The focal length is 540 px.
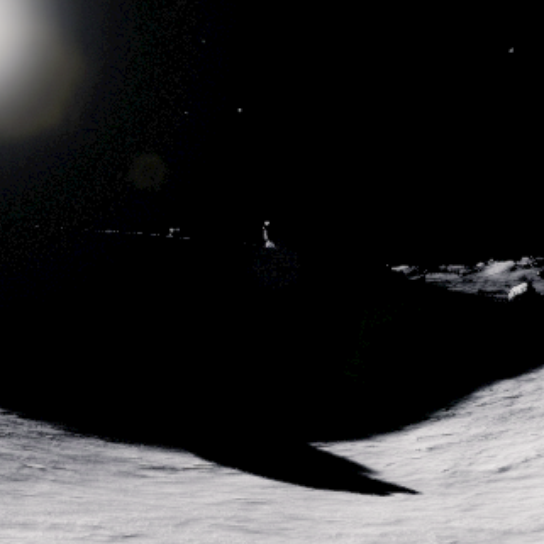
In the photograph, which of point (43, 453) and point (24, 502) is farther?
point (43, 453)

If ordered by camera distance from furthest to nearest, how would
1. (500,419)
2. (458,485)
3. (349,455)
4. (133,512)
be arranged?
(500,419)
(349,455)
(458,485)
(133,512)

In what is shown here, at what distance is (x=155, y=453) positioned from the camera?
69.5ft

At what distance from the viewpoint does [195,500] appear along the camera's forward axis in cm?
1385

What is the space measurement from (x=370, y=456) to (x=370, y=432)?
186 inches

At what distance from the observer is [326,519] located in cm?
1291

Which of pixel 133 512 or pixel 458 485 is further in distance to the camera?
pixel 458 485

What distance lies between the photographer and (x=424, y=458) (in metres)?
21.7

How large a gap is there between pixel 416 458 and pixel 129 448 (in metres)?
10.8

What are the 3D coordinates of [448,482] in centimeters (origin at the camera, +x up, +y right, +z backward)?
(-615, 505, -1793)

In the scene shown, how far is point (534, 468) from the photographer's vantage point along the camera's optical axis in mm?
19022

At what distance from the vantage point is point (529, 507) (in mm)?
14306

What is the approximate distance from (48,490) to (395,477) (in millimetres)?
11098

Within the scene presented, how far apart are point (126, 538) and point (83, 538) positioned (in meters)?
0.74

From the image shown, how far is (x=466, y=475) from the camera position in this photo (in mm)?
18918

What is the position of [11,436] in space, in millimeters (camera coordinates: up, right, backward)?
(-5980, -9725, -19609)

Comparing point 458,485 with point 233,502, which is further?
point 458,485

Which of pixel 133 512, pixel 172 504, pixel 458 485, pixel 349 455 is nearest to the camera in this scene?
pixel 133 512

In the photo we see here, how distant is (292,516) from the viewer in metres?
13.0

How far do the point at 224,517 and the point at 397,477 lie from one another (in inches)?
341

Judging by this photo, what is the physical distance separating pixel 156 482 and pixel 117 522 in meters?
5.56

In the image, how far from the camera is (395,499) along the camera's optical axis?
15.7m

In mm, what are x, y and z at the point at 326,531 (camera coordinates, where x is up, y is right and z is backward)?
(-5096, 939, -11739)
